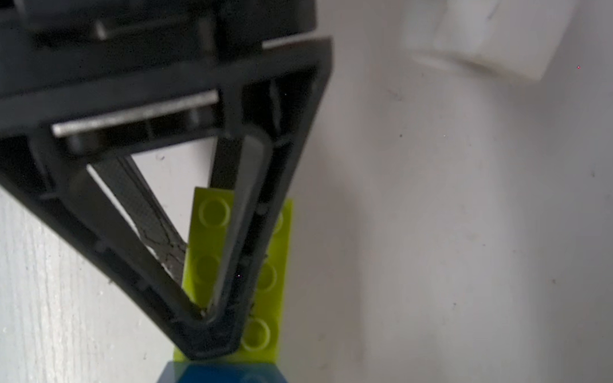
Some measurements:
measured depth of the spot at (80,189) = 66 millimeters.
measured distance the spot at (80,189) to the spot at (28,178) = 9 millimeters.
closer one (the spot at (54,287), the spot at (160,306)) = The spot at (160,306).
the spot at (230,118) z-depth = 68 millimeters.
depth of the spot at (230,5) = 64 millimeters.
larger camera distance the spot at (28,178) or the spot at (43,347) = The spot at (43,347).
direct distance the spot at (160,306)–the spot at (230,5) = 64 millimeters.
